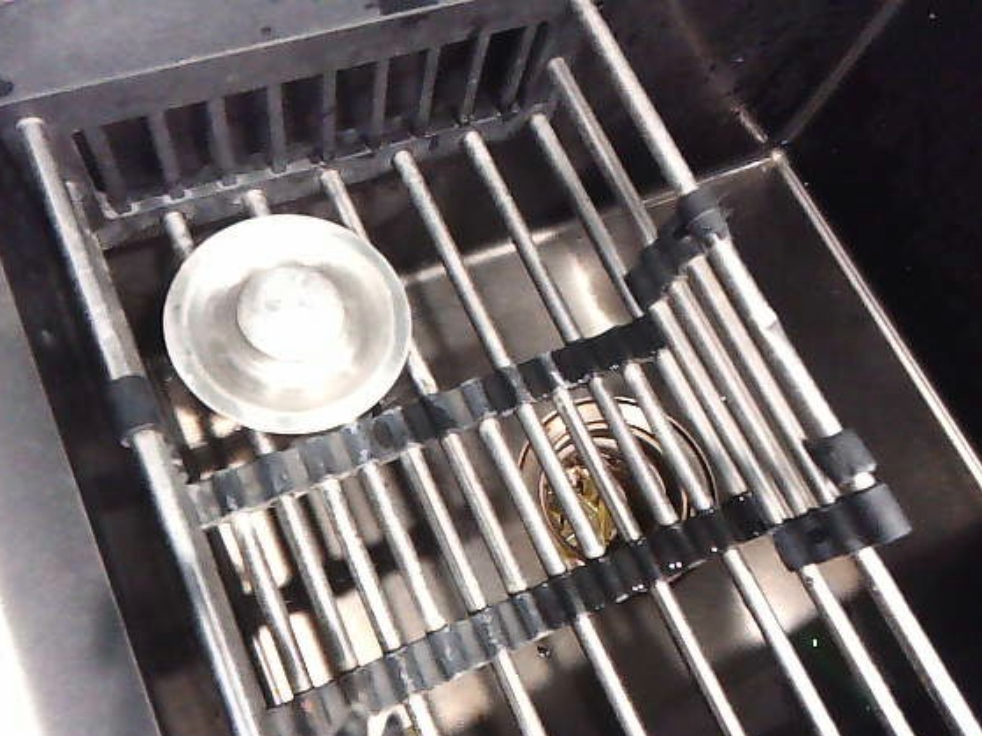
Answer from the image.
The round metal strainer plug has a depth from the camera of 280 mm.
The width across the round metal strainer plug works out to 86 mm.
